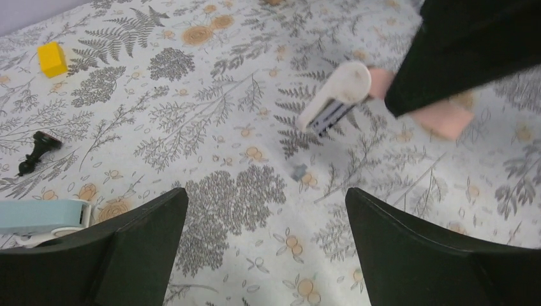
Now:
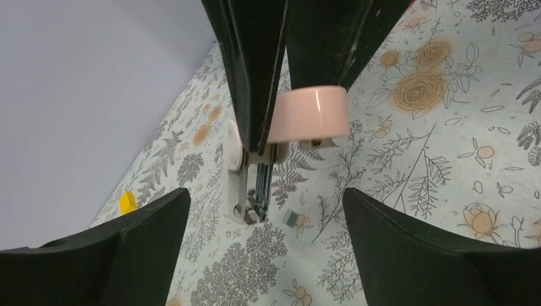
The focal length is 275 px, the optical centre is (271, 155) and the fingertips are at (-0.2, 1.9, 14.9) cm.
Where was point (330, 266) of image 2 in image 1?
[328, 228]
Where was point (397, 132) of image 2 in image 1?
[414, 145]
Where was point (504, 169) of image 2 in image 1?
[481, 208]
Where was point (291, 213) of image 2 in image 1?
[297, 168]
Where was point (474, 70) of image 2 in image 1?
[483, 130]
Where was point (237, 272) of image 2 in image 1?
[220, 200]
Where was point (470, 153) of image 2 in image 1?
[463, 187]
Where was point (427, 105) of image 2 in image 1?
[444, 135]
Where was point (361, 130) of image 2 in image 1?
[385, 127]
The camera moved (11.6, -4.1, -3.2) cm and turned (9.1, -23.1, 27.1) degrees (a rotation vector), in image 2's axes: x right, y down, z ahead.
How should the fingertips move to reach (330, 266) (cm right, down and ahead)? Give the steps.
Match in image 1: (328, 228)
Lens distortion: small
With the camera's turn undone = (328, 228) rotated by (-9.1, 23.1, -27.1) degrees = (516, 223)
Shift in x = 516 − 330 = 186 px
Pixels from centre = 516 − 271 = 245 px
Depth = (focal length × move right − pixels from centre × move ahead) / shift = (275 × 11.6 − 245 × (-3.2)) / 186 = (3190 − (-784)) / 186 = 3974 / 186 = 21.4 cm
Right of the camera = (x − centre x) × depth / focal length = (330 − 271) × 21.4 / 275 = 4.6 cm
Down from the camera = (y − centre y) × depth / focal length = (266 − 155) × 21.4 / 275 = 8.6 cm
From the fingertips = (right, down, depth) − fingertips = (4.6, 8.6, 21.4) − (-0.2, 1.9, 14.9) = (4.8, 6.7, 6.5) cm
Would closing now pinch that exact spot? no
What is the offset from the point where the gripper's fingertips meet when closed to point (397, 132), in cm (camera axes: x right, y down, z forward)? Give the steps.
Match in image 1: (414, 145)
Lens distortion: small
With the camera's turn undone = (414, 145) rotated by (-9.1, 23.1, -27.1) degrees = (575, 73)
Shift in x = 575 − 397 = 178 px
Pixels from centre = 575 − 271 = 304 px
Depth = (focal length × move right − pixels from centre × move ahead) / shift = (275 × 11.6 − 304 × (-3.2)) / 178 = (3190 − (-972.8)) / 178 = 4162.8 / 178 = 23.4 cm
Right of the camera = (x − centre x) × depth / focal length = (397 − 271) × 23.4 / 275 = 10.7 cm
Down from the camera = (y − centre y) × depth / focal length = (132 − 155) × 23.4 / 275 = -2.0 cm
From the fingertips = (right, down, depth) − fingertips = (10.7, -2.0, 23.4) − (-0.2, 1.9, 14.9) = (10.9, -3.9, 8.5) cm
Would closing now pinch that exact spot? no
